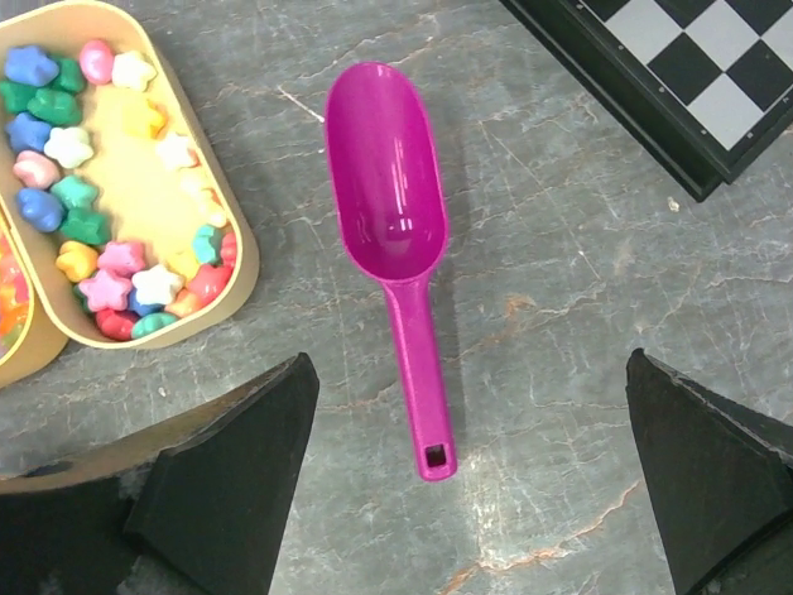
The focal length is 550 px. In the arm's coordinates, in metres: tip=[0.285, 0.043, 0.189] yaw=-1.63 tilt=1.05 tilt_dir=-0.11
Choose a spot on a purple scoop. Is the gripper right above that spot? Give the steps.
Purple scoop: pixel (379, 138)
Spot straight below the gripper: (447, 381)
Offset right in the image ≈ -0.040 m
Offset up in the image ≈ 0.130 m
Image right, in the arm's axes = (cos(yaw), sin(yaw)) = (cos(-1.63), sin(-1.63)) = (-0.059, -0.998)
Image up, in the arm's axes = (-sin(yaw), cos(yaw)) = (0.998, -0.059)
Move = offset right · image right + offset up · image up = -0.040 · (-0.059, -0.998) + 0.130 · (0.998, -0.059) = (0.132, 0.032) m
Target = tip + move = (0.285, 0.043) + (0.132, 0.032) = (0.417, 0.075) m
Length of the move = √(0.132² + 0.032²) = 0.136 m
Lined up (within 0.02 m)? 0.136 ≥ 0.02, so no
